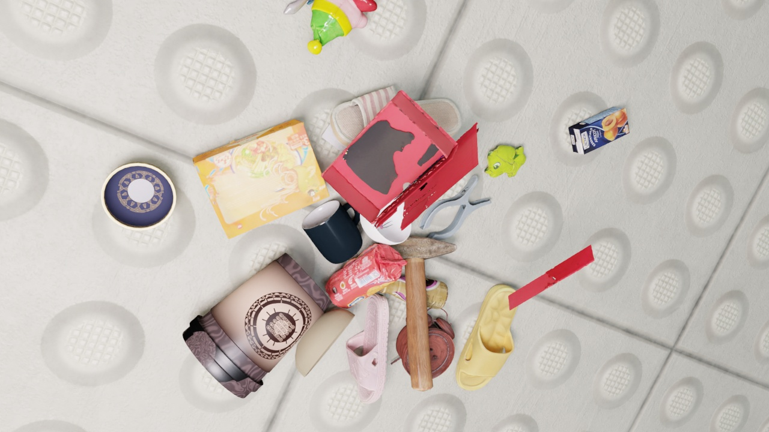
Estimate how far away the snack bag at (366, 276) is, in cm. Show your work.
Opposite edges: (330, 298), (399, 252)
Real size across the line of sight ≈ 16.1 cm
Size in pixels = sqrt((399 - 330)^2 + (298 - 252)^2) = 83 px
Focal length ≈ 550 px
Distance = focal length * real size / size in pixels = 550 * 16.1 / 83 = 106.7 cm
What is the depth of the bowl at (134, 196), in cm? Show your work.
Opposite edges: (100, 196), (176, 196)
Real size across the line of sight ≈ 12.6 cm
Size in pixels = 176 - 100 = 76 px
Distance = focal length * real size / size in pixels = 550 * 12.6 / 76 = 91.2 cm
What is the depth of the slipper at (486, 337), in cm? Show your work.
Opposite edges: (512, 287), (468, 390)
Real size across the line of sight ≈ 25.4 cm
Size in pixels = sqrt((512 - 468)^2 + (390 - 287)^2) = 112 px
Distance = focal length * real size / size in pixels = 550 * 25.4 / 112 = 124.7 cm
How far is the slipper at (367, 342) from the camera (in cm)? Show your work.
Opposite edges: (371, 296), (364, 403)
Real size across the line of sight ≈ 22.1 cm
Size in pixels = sqrt((371 - 364)^2 + (403 - 296)^2) = 107 px
Distance = focal length * real size / size in pixels = 550 * 22.1 / 107 = 113.6 cm
